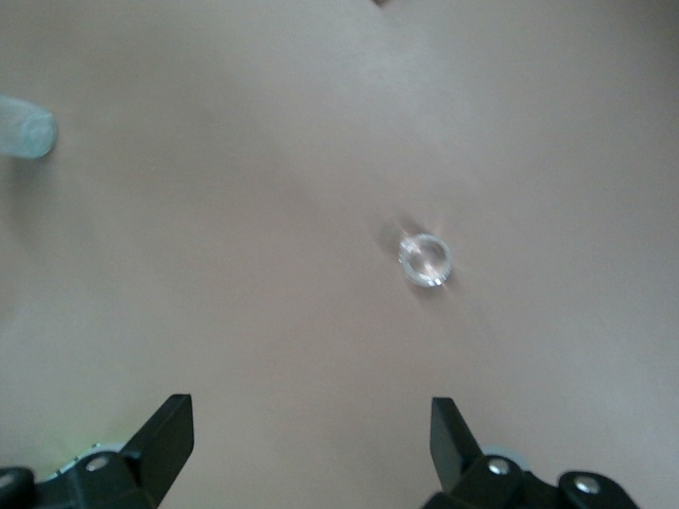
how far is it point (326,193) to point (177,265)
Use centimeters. Roughly 21.5 centimeters.
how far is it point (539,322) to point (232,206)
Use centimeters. Roughly 37.0 centimeters.
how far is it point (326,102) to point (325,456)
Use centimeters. Roughly 41.4 centimeters.
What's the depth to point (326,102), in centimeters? That's 46.7 centimeters.
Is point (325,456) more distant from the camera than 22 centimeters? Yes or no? Yes
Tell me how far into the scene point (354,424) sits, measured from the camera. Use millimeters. The depth is 475 millimeters.
